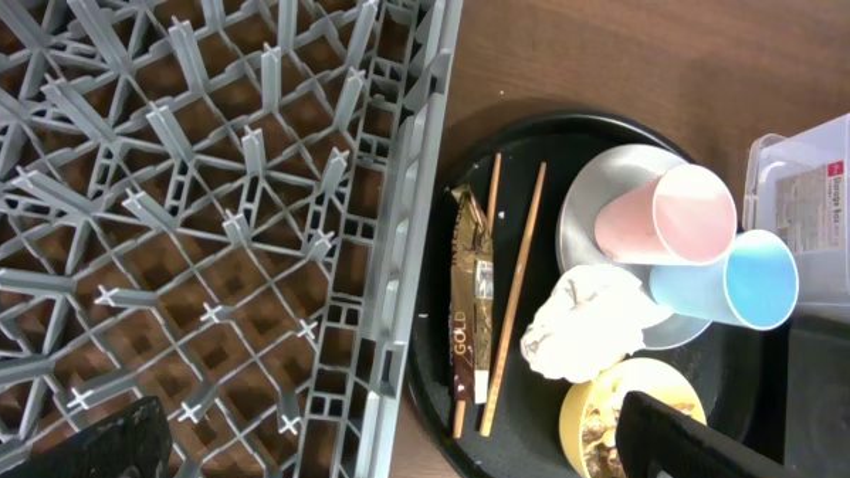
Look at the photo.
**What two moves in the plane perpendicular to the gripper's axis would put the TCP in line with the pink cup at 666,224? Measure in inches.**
7.9 in right / 2.3 in down

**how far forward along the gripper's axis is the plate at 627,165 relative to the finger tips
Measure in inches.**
13.5 in

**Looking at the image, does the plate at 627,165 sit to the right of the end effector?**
yes

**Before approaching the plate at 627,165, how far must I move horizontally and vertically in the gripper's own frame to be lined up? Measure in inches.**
8.3 in right / 1.5 in down

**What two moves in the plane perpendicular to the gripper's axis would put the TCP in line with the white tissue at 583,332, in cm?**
14.4 cm right / 13.7 cm down

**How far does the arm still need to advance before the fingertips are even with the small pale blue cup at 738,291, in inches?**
9.7 in

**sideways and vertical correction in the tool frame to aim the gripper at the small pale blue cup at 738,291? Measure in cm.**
27.4 cm right / 11.4 cm down

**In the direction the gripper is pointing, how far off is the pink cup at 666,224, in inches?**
9.7 in

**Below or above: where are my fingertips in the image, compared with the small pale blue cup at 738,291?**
below

